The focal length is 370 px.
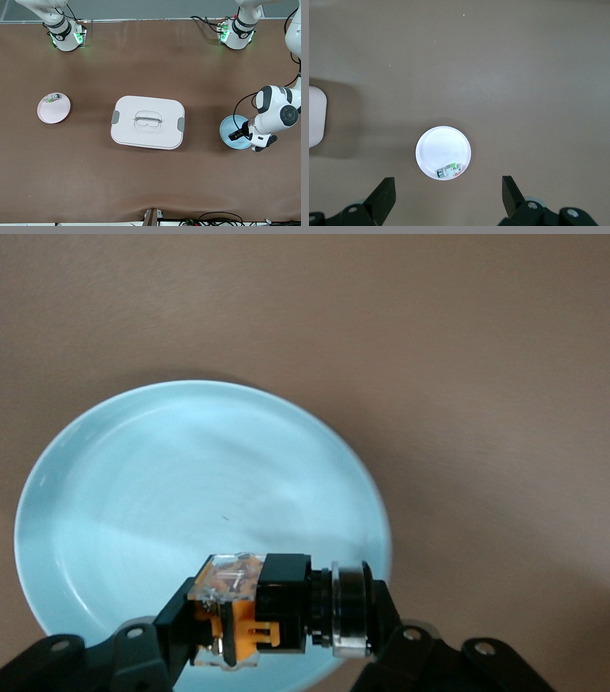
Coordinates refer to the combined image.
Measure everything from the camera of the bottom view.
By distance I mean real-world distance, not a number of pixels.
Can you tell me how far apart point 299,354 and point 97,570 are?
0.159 metres

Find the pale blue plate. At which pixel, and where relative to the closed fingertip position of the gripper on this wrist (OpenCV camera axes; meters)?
[143, 482], offset (-0.075, -0.054, 0.026)

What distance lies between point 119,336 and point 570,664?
0.342 metres

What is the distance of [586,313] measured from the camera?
188 millimetres

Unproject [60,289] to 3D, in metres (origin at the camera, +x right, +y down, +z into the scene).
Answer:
(-0.112, -0.081, 0.166)

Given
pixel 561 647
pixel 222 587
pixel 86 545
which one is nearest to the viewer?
pixel 222 587

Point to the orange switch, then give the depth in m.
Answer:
(278, 609), 0.126 m

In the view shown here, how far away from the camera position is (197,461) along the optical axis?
18.9cm

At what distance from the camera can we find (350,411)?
0.192 metres

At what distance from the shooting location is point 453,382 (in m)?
0.192

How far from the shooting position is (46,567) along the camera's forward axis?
0.189 meters

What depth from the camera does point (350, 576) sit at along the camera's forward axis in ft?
0.443

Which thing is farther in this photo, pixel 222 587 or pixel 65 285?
pixel 65 285

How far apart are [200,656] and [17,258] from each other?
0.606 ft

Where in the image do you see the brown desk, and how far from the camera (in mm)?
[456, 348], 187 mm

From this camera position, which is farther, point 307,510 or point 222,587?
point 307,510

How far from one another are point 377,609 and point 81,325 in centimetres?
17.9

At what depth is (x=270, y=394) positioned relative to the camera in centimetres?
17.1

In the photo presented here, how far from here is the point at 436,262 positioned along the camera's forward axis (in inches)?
6.91

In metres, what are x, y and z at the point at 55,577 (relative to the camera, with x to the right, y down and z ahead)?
(-0.133, 0.058, 0.193)
